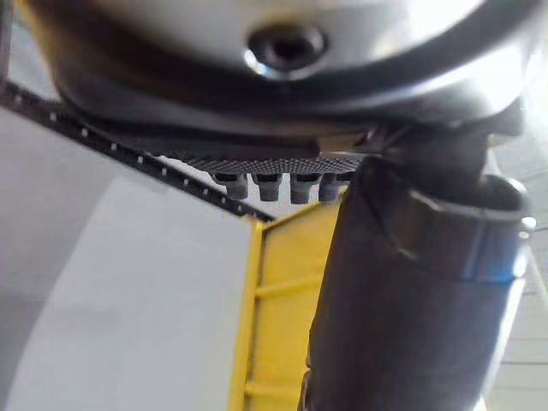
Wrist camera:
Query: distance from camera to the spot at column 359, row 242? Measure in metres. Number only.
Result: 0.063
Query: Is the spot at column 495, row 293 less than 0.1 m away from where the picture was taken? Return a boolean.
Result: True
Query: How far from the camera would you say the spot at column 373, row 156 is? Measure in metres. Number only.
Result: 0.061
Query: Measure the spot at column 359, row 242 to the spot at column 373, row 156, straight line. Measure in metres. Number only.
Result: 0.021
Query: At what distance from the camera does the spot at column 308, row 135 appear? Measure in metres. Number only.
Result: 0.053
